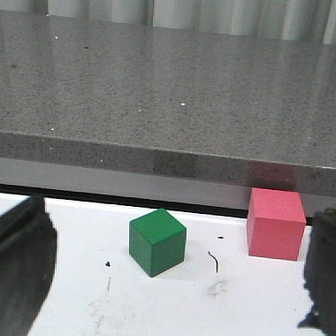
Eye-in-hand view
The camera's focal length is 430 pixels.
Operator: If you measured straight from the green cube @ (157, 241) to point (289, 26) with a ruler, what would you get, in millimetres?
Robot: They're about 796 mm apart.
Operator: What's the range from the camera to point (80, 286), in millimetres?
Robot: Maybe 488 mm.
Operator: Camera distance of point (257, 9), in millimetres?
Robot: 1069 mm from the camera.
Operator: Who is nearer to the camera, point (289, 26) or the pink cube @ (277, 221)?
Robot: It looks like the pink cube @ (277, 221) is nearer.
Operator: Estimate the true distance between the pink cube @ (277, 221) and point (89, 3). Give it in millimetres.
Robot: It comes to 845 mm.
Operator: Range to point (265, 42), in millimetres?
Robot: Somewhere near 1036 mm.
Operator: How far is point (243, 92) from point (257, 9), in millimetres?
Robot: About 439 mm.
